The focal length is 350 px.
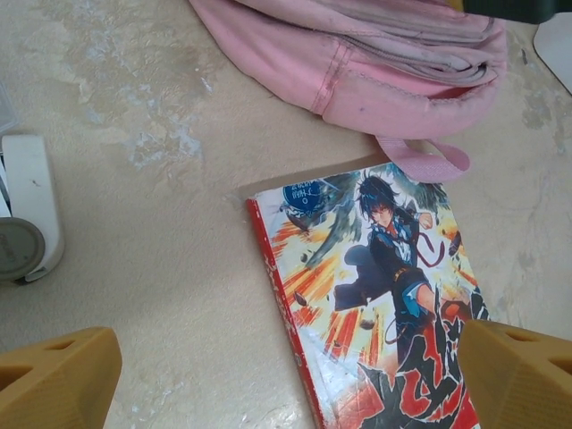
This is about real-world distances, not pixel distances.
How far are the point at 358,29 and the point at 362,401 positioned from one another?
21.7cm

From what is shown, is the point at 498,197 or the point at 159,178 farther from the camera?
the point at 498,197

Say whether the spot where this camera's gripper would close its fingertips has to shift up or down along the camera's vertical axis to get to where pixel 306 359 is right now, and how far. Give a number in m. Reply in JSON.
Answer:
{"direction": "down", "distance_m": 0.047}

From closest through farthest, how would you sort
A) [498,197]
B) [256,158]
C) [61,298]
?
[61,298] → [256,158] → [498,197]

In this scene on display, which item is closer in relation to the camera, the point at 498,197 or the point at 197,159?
the point at 197,159

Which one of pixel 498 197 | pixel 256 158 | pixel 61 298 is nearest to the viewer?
pixel 61 298

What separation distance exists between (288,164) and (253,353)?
0.120 m

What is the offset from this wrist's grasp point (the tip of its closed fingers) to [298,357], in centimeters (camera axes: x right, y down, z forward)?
(0.7, 4.8, 10.8)

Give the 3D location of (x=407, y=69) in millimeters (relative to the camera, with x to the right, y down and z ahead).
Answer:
(78, -92, 219)

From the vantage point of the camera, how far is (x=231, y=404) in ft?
0.607

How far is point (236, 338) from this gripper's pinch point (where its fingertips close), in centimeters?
11.0

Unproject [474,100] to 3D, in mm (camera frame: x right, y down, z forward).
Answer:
(130, -77, 236)

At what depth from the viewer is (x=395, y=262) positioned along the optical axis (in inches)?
9.24

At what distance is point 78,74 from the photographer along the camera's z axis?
0.191 metres

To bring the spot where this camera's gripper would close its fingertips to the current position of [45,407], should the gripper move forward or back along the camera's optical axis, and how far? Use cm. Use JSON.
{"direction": "back", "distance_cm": 2.8}

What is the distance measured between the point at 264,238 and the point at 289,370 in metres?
0.078

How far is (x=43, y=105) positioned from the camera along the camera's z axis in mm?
180

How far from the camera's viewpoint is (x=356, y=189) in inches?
9.21

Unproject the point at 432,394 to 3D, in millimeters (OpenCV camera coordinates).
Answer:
(96, 115, 223)

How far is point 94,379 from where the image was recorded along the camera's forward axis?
8.1cm

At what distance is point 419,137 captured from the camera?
24.1 cm

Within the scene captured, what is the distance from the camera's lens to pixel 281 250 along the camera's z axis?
0.669ft

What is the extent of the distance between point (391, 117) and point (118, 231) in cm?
17.8

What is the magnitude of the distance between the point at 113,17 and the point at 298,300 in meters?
0.200

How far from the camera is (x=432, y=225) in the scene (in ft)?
0.823

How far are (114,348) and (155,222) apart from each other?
108 millimetres
